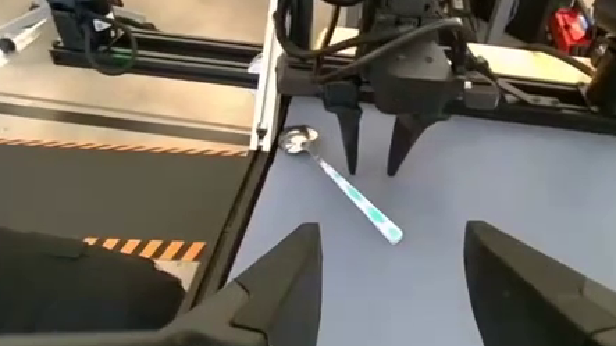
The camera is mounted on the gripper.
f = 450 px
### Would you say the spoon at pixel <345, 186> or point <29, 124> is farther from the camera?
Point <29, 124>.

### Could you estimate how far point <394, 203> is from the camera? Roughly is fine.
15 in.

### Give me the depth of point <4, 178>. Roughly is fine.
62 in.

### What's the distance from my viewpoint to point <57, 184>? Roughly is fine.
61 in.

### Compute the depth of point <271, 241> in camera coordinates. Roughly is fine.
14 in.

